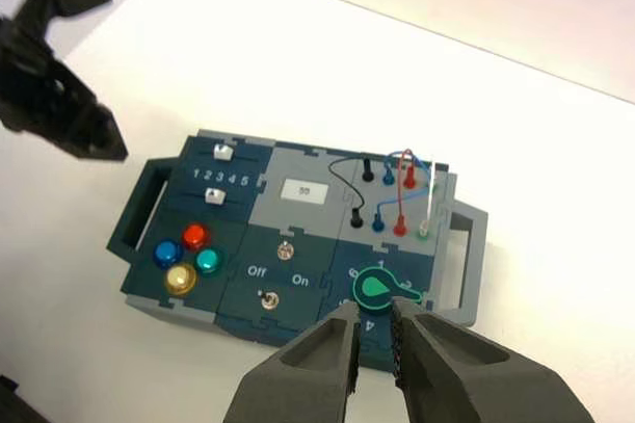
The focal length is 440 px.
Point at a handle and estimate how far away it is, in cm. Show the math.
Position in the image: (158, 166)
Edge pixels: (118, 255), (161, 159)
Apparent span = sqrt((161 - 118)**2 + (255 - 159)**2) = 105 px
True span ~ 12.4 cm
Depth = focal length * true span / apparent span = 440 * 12.4 / 105 = 52.0 cm
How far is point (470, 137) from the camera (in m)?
0.609
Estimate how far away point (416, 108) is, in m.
0.636
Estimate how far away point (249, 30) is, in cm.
72.8
